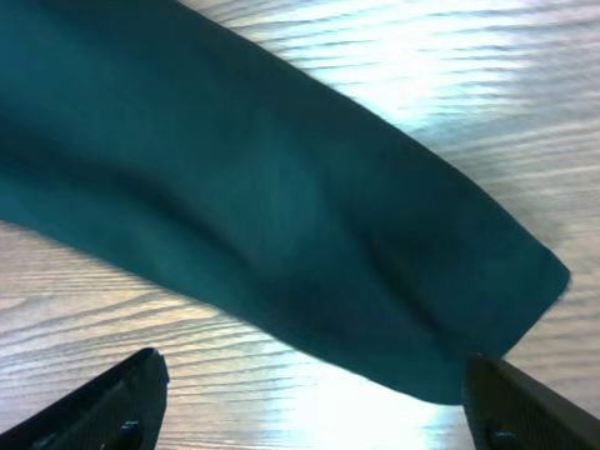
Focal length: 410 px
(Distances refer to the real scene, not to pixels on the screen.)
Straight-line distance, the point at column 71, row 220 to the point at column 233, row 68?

15.5 cm.

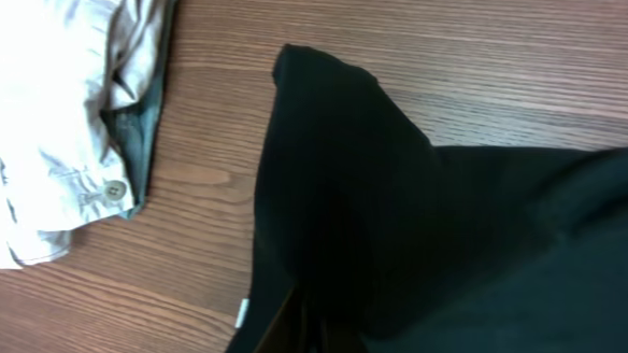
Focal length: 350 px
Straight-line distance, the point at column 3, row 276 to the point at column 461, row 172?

45.0 cm.

